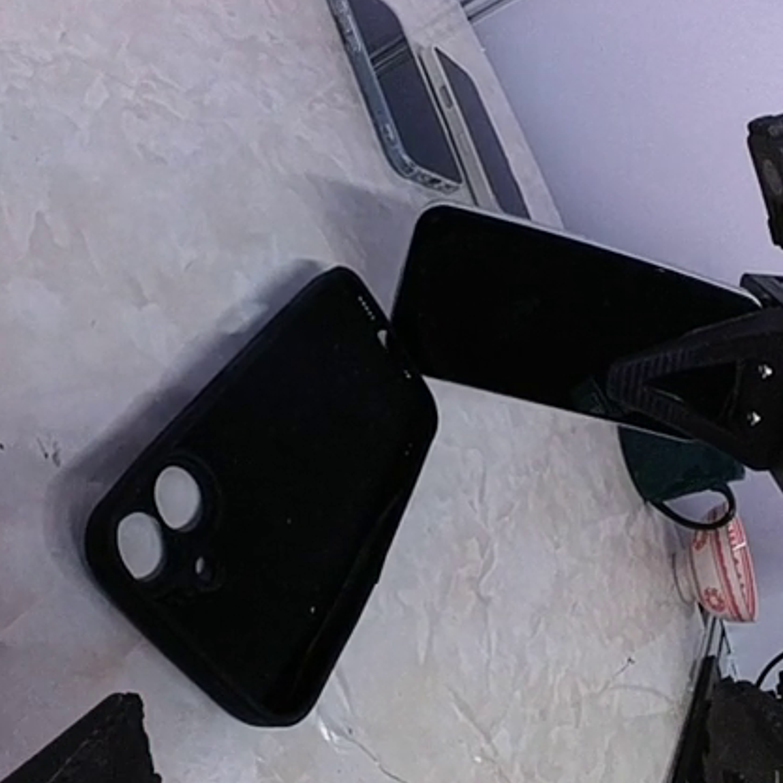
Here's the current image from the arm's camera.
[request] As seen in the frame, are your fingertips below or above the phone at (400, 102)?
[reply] Below
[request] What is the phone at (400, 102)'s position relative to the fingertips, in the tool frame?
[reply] 1.1 centimetres to the left; 8.7 centimetres up; 32.6 centimetres forward
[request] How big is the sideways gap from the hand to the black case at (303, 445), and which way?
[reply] 3.7 centimetres to the left
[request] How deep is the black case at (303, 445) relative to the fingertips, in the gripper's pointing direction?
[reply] Approximately 11.4 centimetres
